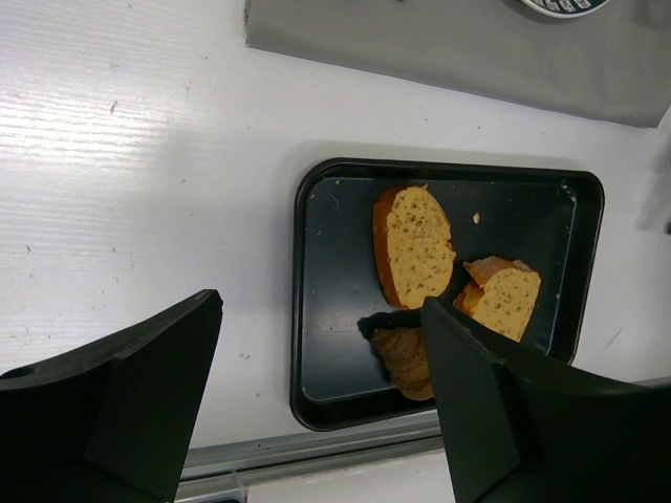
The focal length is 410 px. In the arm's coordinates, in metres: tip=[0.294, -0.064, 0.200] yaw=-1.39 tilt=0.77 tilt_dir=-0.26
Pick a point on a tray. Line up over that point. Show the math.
Tray: pixel (304, 314)
Spot straight below the gripper: (235, 230)
Offset right in the image ≈ 0.057 m
Offset up in the image ≈ -0.078 m
Image right, in the arm's axes = (cos(yaw), sin(yaw)) = (cos(-1.39), sin(-1.39)) = (0.180, -0.984)
Image up, in the arm's axes = (-sin(yaw), cos(yaw)) = (0.984, 0.180)
Move = offset right × image right + offset up × image up = 0.057 × (0.180, -0.984) + (-0.078) × (0.984, 0.180) = (-0.066, -0.070) m
Target = tip + move = (0.294, -0.064) + (-0.066, -0.070) = (0.228, -0.134) m
Length of the move = √((-0.066)² + (-0.070)²) = 0.096 m
Lined up already (within 0.02 m)? 0.096 ≥ 0.02, so no
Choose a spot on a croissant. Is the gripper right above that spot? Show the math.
Croissant: pixel (405, 351)
Spot straight below the gripper: (235, 230)
Offset right in the image ≈ 0.141 m
Offset up in the image ≈ -0.112 m
Image right, in the arm's axes = (cos(yaw), sin(yaw)) = (cos(-1.39), sin(-1.39)) = (0.180, -0.984)
Image up, in the arm's axes = (-sin(yaw), cos(yaw)) = (0.984, 0.180)
Move = offset right × image right + offset up × image up = 0.141 × (0.180, -0.984) + (-0.112) × (0.984, 0.180) = (-0.085, -0.159) m
Target = tip + move = (0.294, -0.064) + (-0.085, -0.159) = (0.209, -0.223) m
Length of the move = √((-0.085)² + (-0.159)²) = 0.180 m
Lined up (within 0.02 m)? 0.180 ≥ 0.02, so no
